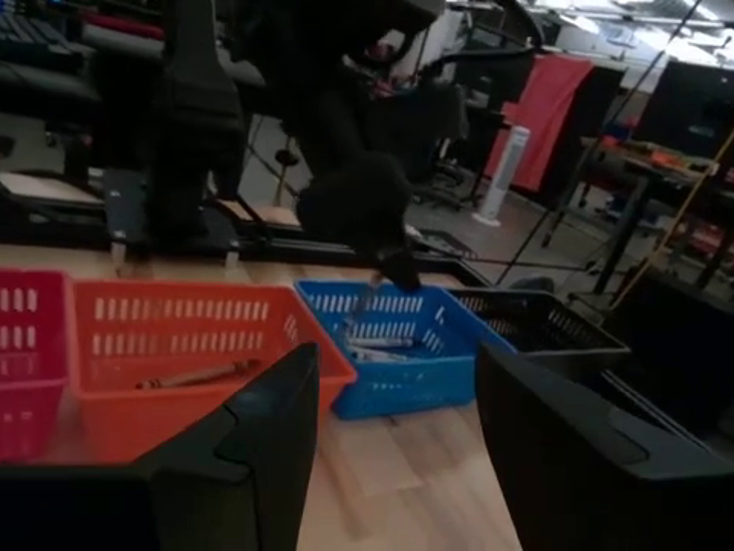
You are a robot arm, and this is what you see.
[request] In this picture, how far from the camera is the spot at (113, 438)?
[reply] The camera is 0.240 m from the spot at (113, 438).
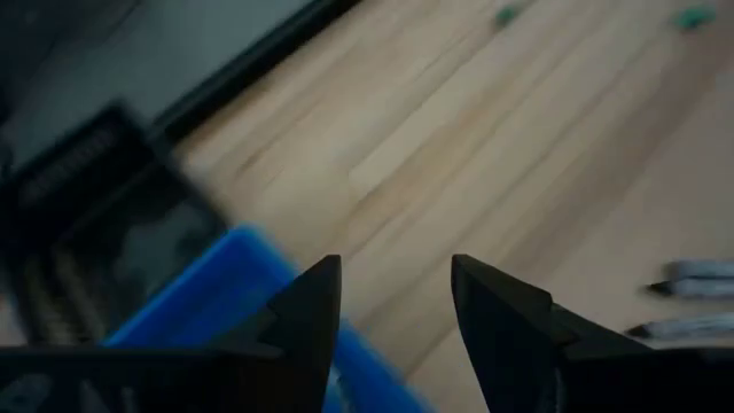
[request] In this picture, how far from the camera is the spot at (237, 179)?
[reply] The camera is 0.273 m from the spot at (237, 179).
